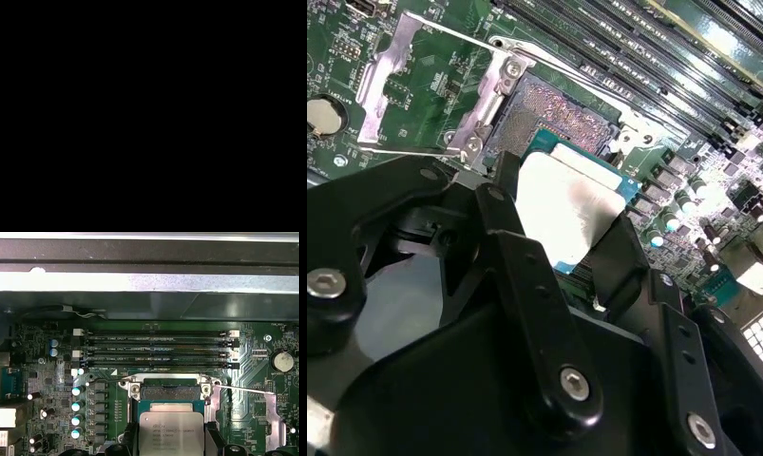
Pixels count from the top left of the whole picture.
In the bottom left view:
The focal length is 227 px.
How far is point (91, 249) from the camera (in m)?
0.078
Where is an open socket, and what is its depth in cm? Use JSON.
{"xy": [170, 391], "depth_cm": 22.4}
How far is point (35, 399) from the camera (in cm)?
22.5
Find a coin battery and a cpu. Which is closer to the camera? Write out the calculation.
Coin battery: at (282, 361), depth ≈ 22.4 cm
Cpu: at (170, 439), depth ≈ 14.7 cm
Comparison: 14.7 < 22.4
Closer to the camera: cpu
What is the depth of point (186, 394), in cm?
22.4
